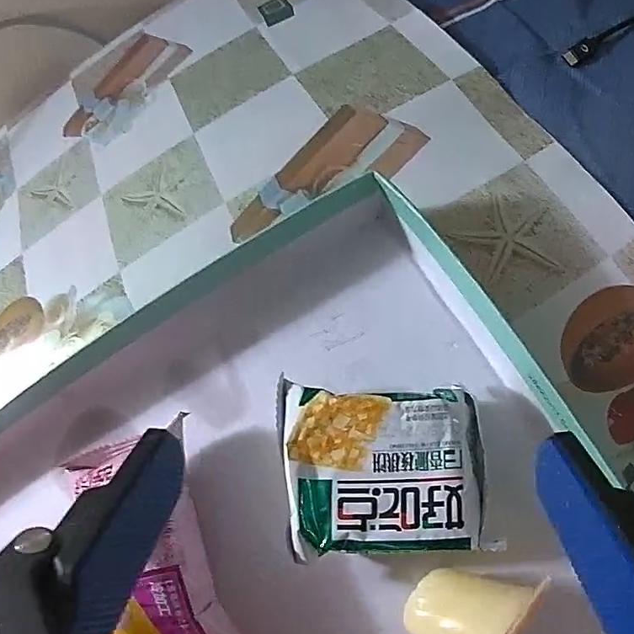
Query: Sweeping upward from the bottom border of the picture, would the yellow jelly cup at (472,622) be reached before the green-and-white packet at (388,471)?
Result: Yes
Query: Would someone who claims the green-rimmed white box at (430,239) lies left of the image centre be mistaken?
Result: Yes
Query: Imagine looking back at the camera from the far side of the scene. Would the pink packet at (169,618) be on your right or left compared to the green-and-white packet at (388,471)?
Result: Right
